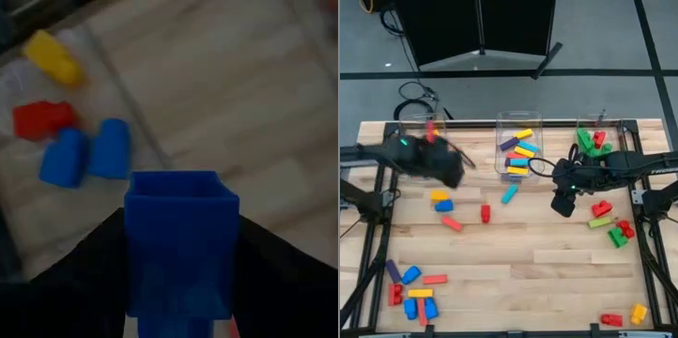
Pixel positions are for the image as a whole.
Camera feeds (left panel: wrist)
Query: Can you tell how far the red block at x=42, y=119 is from the camera (inches)? Round it.
Result: 12 inches, roughly.
Query: Is the blue block at x=181, y=234 or the yellow block at x=54, y=57 the nearer one?
Result: The blue block is in front.
Query: For the yellow block at x=54, y=57, is its width over 3 inches? Return a boolean.
Result: False
Query: Is the breadth of the red block at x=42, y=119 smaller than 0.92 inches? Return a boolean.
Result: False
Query: how far is it the blue block at x=181, y=234 to the yellow block at x=54, y=57
I need it in inches. Round it.
Result: Estimated: 11 inches.
